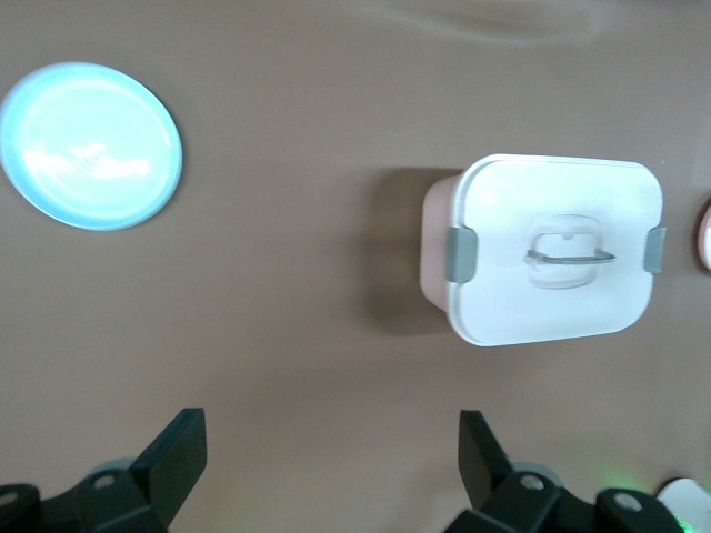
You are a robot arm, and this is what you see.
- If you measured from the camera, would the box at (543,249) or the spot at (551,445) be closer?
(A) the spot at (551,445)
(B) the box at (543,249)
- (B)
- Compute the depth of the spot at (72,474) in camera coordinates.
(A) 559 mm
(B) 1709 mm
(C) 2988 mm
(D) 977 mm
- (A)
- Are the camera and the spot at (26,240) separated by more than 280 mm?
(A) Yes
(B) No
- (A)
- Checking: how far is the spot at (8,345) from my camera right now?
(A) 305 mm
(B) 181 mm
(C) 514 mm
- (C)
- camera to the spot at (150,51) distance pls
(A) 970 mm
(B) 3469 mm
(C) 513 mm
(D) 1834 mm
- (C)
